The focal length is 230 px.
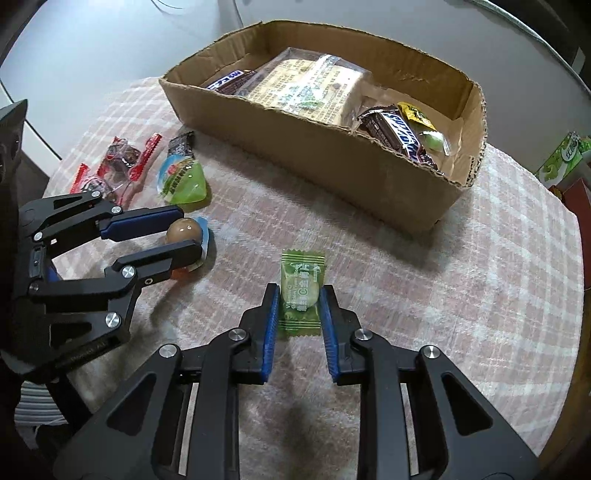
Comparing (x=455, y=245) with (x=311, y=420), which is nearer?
(x=311, y=420)

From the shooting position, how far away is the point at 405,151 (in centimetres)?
13.4

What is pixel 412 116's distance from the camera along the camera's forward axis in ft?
0.515

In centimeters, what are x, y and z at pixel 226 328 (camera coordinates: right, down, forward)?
(-4.2, 5.6, 12.3)

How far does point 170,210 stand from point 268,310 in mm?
95

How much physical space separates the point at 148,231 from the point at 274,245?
0.086 meters

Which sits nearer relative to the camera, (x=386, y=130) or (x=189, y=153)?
(x=386, y=130)

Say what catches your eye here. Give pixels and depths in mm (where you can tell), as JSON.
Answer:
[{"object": "large clear packet", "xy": [310, 88]}, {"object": "green candy sachet", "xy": [300, 291], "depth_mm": 121}]

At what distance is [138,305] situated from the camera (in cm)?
12.9

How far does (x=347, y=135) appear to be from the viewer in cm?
9.3

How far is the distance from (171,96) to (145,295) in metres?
0.166

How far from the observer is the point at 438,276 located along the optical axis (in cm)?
12.7

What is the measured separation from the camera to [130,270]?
3.62 inches

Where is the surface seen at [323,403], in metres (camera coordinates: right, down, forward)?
(0.015, 0.095, 0.101)

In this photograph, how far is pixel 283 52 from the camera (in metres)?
0.165

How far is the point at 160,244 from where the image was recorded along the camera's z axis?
149 millimetres

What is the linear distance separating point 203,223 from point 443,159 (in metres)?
0.188

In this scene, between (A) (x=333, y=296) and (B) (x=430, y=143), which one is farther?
(B) (x=430, y=143)
